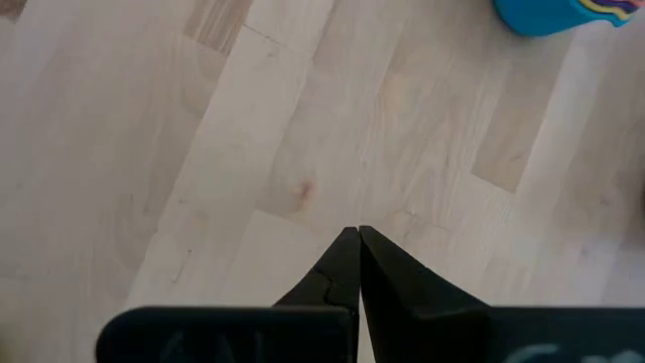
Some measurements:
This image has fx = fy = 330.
Q: Let me know whether point (537, 71) is farther from the camera than 20 inches.
A: Yes B: No
A: B
Q: Point (56, 305) is how far from the camera?
A: 6.8 inches B: 16.0 inches C: 10.4 inches
A: A
Q: What's the range from the camera to point (557, 107)?
A: 10.4 inches B: 16.0 inches C: 24.6 inches
A: A
Q: Along the viewing direction, how far away is point (172, 69)?
A: 7.1 inches B: 13.1 inches C: 24.2 inches D: 3.8 inches
A: A
Q: From this vantage point, how far off is point (378, 67)?
A: 40.4 inches B: 88.1 inches C: 8.5 inches D: 18.5 inches
A: C
Q: Which one is closer to the lens, point (504, 66) or point (363, 64), in this image?
A: point (363, 64) B: point (504, 66)
A: A
